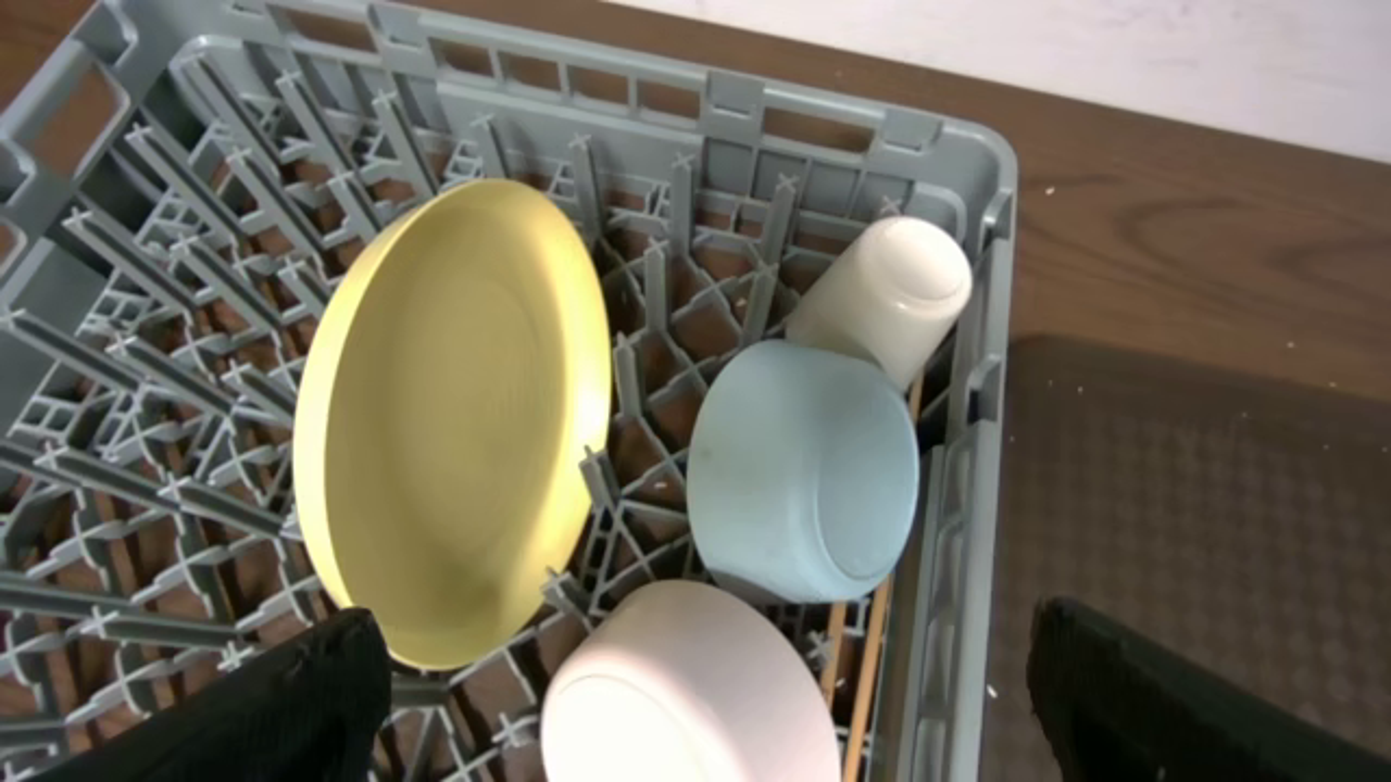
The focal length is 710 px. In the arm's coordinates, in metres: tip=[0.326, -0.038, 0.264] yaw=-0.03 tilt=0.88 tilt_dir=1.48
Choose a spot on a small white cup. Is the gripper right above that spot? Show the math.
Small white cup: at (683, 696)
Where the gripper would land: (661, 679)
Error right in the image ≈ 0.007 m
Error up in the image ≈ -0.006 m
Image right, in the arm's axes = (cos(yaw), sin(yaw)) = (cos(-0.03), sin(-0.03)) = (1.000, -0.030)
Image up, in the arm's axes = (-sin(yaw), cos(yaw)) = (0.030, 1.000)
Move = error right × image right + error up × image up = 0.007 × (1.000, -0.030) + (-0.006) × (0.030, 1.000) = (0.007, -0.006) m
Goal = tip + move = (0.326, -0.038) + (0.007, -0.006) = (0.333, -0.044) m
Length of the move = √(0.007² + (-0.006)²) = 0.009 m
Lined up (within 0.02 m)? 0.009 < 0.02, so yes
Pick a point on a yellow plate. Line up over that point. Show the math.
Yellow plate: at (450, 413)
Where the gripper would land: (661, 679)
Error right in the image ≈ -0.086 m
Error up in the image ≈ 0.095 m
Image right, in the arm's axes = (cos(yaw), sin(yaw)) = (cos(-0.03), sin(-0.03)) = (1.000, -0.030)
Image up, in the arm's axes = (-sin(yaw), cos(yaw)) = (0.030, 1.000)
Move = error right × image right + error up × image up = -0.086 × (1.000, -0.030) + 0.095 × (0.030, 1.000) = (-0.083, 0.098) m
Goal = tip + move = (0.326, -0.038) + (-0.083, 0.098) = (0.243, 0.060) m
Length of the move = √((-0.083)² + 0.098²) = 0.128 m
Lined up already (within 0.02 m)? 0.128 ≥ 0.02, so no
